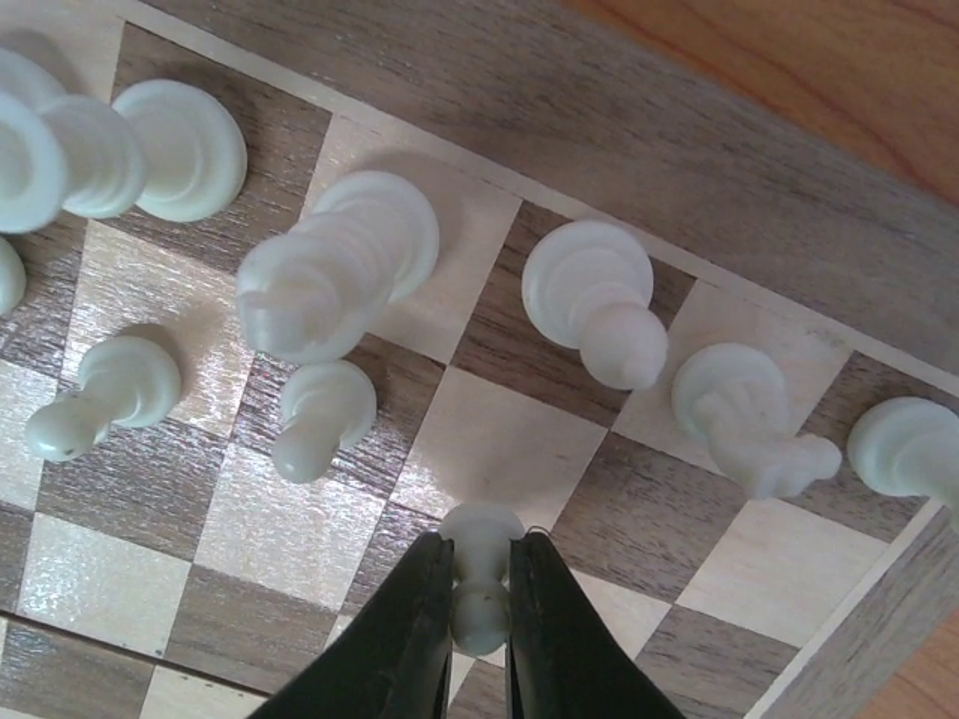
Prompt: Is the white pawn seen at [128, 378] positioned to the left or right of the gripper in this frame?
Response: left

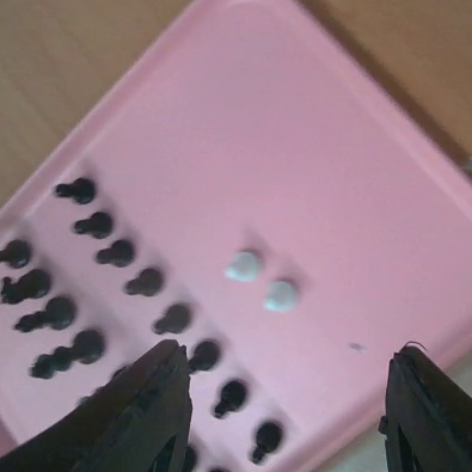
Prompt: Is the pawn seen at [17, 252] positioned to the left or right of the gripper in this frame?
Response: left

